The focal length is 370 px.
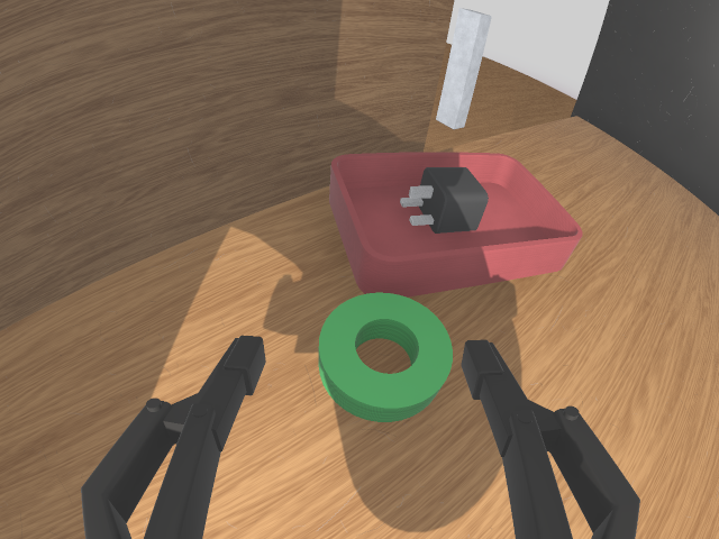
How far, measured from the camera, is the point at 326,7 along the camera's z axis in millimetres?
517

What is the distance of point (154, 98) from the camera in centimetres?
44.9

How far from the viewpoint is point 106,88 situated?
15.26 inches

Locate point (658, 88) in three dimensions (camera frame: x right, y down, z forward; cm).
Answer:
(49.2, -29.8, 41.1)

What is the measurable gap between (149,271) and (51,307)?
7.9 centimetres

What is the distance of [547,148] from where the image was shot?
0.419 m

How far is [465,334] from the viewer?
0.210 m

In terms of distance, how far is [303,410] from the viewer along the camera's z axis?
16.9 centimetres

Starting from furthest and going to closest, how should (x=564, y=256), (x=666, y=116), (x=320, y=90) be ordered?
(x=320, y=90), (x=666, y=116), (x=564, y=256)

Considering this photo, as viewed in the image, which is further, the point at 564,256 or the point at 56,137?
the point at 56,137

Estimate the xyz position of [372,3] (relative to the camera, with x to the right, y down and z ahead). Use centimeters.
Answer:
(2.4, -49.3, 56.1)

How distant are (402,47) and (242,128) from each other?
14.96 inches

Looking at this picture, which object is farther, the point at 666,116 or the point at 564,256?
the point at 666,116

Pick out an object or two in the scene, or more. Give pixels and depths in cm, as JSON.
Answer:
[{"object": "plug", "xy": [447, 200], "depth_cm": 24.0}, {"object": "tray", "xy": [454, 270], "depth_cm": 21.8}]

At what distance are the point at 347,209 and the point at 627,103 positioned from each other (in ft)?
1.915

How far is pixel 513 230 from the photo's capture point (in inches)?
11.03

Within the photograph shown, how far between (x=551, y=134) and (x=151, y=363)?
21.46 inches

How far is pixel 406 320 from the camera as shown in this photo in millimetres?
190
